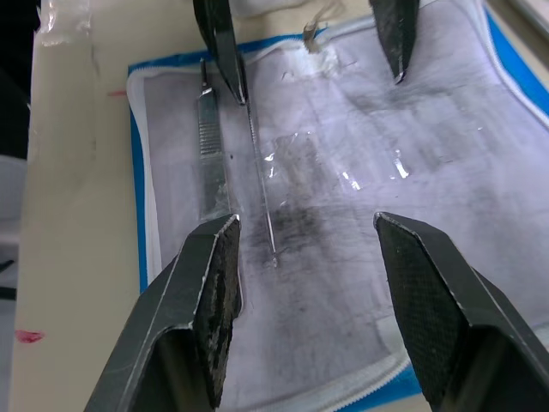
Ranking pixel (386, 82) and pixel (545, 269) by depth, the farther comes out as pixel (386, 82).
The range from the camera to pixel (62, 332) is eleven centimetres.
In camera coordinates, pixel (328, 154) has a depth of fourteen centimetres.
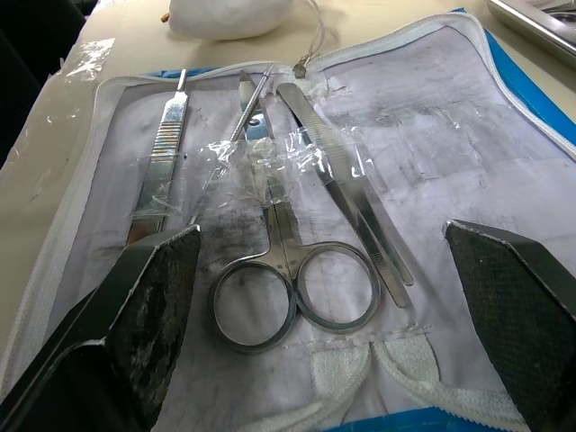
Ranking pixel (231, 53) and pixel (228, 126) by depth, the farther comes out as pixel (231, 53).
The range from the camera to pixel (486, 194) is eleven centimetres.
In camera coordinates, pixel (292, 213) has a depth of eleven centimetres.
